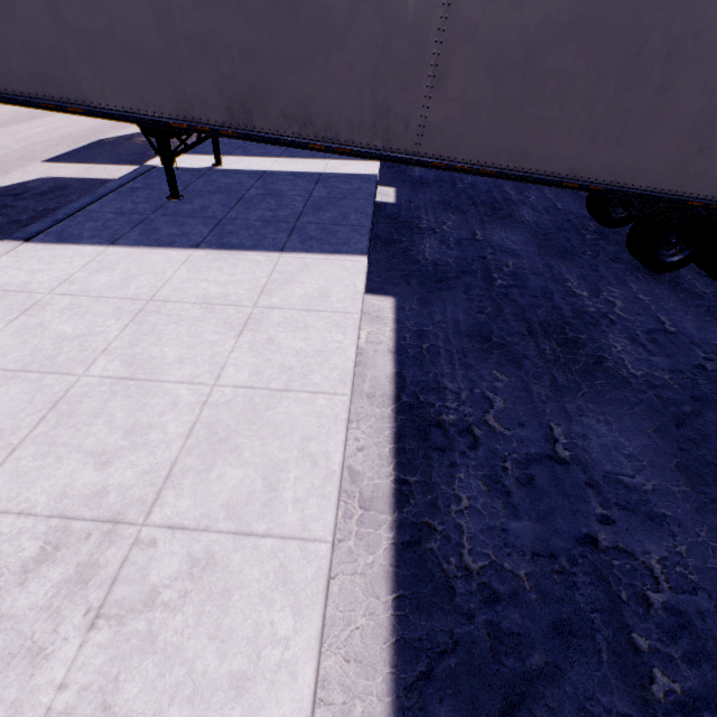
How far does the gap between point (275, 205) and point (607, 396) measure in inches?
235

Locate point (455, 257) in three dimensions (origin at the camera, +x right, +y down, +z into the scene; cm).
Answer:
(176, -185, 653)

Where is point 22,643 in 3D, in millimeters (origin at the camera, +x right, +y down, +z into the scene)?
(-1770, 1504, 1892)

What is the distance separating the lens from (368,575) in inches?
103

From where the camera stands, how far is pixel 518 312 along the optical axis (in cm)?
538

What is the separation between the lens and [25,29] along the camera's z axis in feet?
16.5

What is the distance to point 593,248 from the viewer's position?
24.2ft

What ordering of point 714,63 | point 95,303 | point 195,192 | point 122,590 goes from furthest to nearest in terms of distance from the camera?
point 195,192 → point 714,63 → point 95,303 → point 122,590

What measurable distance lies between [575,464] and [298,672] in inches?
118

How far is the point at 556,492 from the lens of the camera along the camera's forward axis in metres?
3.26

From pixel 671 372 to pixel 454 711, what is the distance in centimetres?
472

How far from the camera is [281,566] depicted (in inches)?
86.2

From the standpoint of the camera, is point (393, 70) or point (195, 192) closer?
point (393, 70)

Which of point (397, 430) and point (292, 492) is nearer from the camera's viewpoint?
point (292, 492)

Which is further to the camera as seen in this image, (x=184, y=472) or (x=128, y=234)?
(x=128, y=234)

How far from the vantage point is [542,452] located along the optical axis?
357 cm

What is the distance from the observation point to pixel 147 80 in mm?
5309

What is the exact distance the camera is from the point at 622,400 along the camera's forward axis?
13.8 feet

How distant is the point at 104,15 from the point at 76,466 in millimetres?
6035

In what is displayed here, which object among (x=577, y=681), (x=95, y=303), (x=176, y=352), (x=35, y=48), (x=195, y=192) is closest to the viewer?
(x=577, y=681)

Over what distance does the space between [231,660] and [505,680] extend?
171 cm

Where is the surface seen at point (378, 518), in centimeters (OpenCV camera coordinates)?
(16, 131, 294)

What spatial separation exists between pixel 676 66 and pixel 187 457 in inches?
295
